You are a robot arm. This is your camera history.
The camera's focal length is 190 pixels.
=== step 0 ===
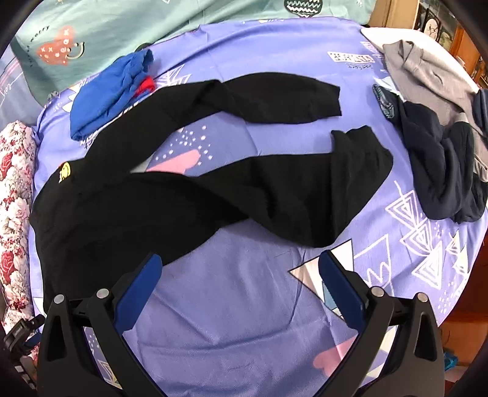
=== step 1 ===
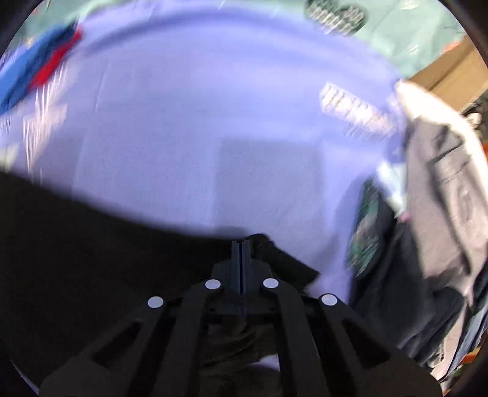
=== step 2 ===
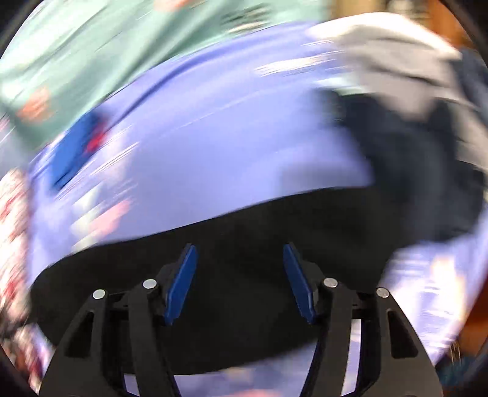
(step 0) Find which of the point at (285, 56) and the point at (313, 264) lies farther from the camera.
Farther: the point at (285, 56)

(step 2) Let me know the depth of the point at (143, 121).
Looks like 14.7 inches.

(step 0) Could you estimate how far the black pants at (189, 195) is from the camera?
It's 9.2 inches away.

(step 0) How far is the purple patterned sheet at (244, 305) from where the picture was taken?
Depth: 7.5 inches.

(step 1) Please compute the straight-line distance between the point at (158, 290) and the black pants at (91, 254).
2.2 inches

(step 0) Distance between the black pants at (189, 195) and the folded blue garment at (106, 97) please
Estimated: 10.8 inches.

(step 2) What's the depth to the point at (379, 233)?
The point at (379, 233) sits about 7.4 inches away.

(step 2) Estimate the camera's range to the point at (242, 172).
About 10.8 inches.

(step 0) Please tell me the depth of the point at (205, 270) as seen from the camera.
8.2 inches or so.

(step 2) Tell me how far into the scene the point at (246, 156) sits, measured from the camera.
About 11.3 inches.

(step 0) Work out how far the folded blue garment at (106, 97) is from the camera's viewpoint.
Somewhere near 9.9 inches.

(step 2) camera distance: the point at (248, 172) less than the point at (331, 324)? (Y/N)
N

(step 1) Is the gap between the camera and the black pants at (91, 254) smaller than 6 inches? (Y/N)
Y

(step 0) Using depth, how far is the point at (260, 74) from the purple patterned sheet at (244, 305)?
About 14.5 inches.

